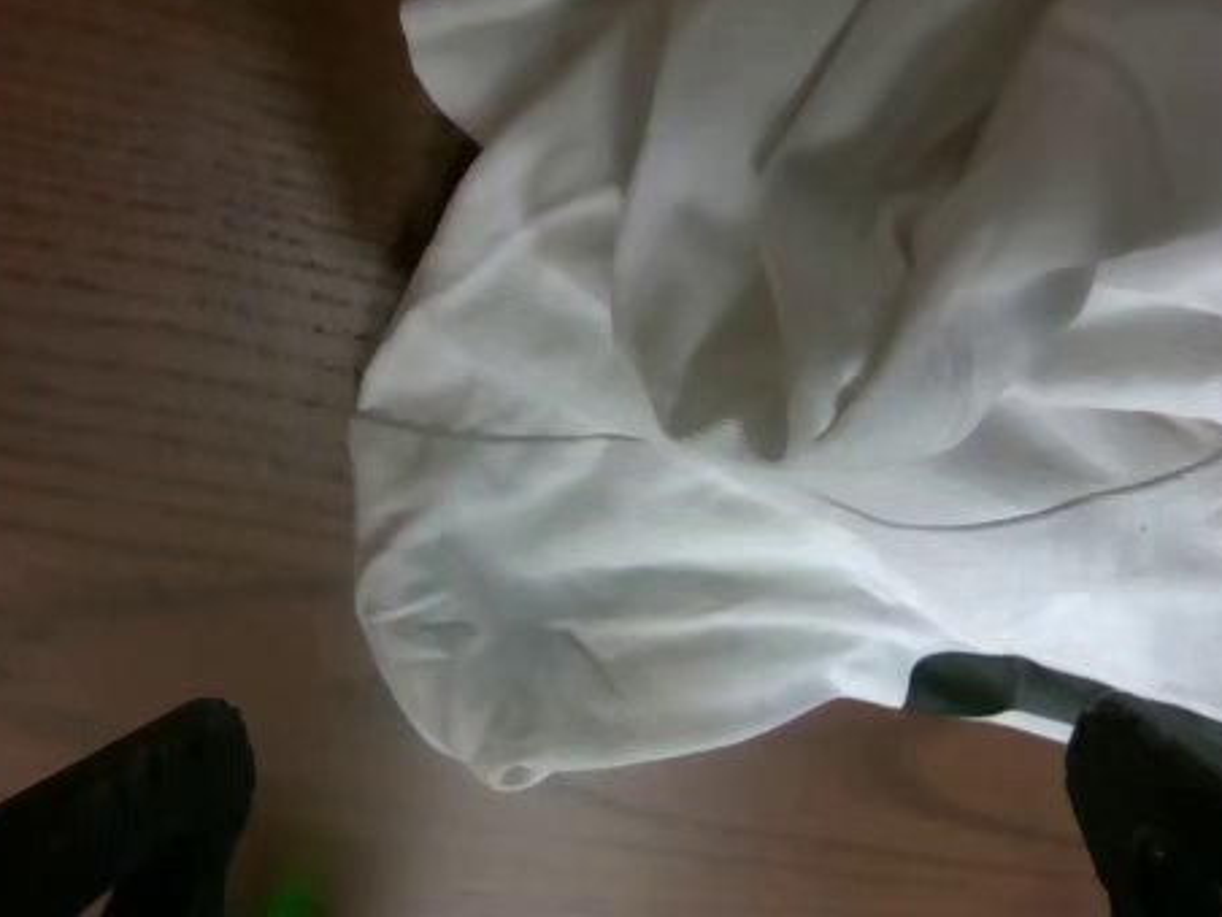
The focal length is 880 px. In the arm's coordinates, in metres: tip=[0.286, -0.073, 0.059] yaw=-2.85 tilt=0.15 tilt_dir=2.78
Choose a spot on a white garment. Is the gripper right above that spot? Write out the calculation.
White garment: at (961, 323)
Where the gripper would land: (627, 540)
Gap right in the picture ~ 0.027 m
Gap up in the picture ~ 0.047 m
Picture right, in the arm's axes = (cos(yaw), sin(yaw)) = (cos(-2.85), sin(-2.85)) = (-0.958, -0.287)
Picture up, in the arm's axes = (-sin(yaw), cos(yaw)) = (0.287, -0.958)
Move = gap right * picture right + gap up * picture up = 0.027 * (-0.958, -0.287) + 0.047 * (0.287, -0.958) = (-0.012, -0.053) m
Target = tip + move = (0.286, -0.073) + (-0.012, -0.053) = (0.274, -0.126) m
Length of the move = sqrt((-0.012)**2 + (-0.053)**2) = 0.054 m
Lined up (within 0.02 m)? 0.054 >= 0.02, so no
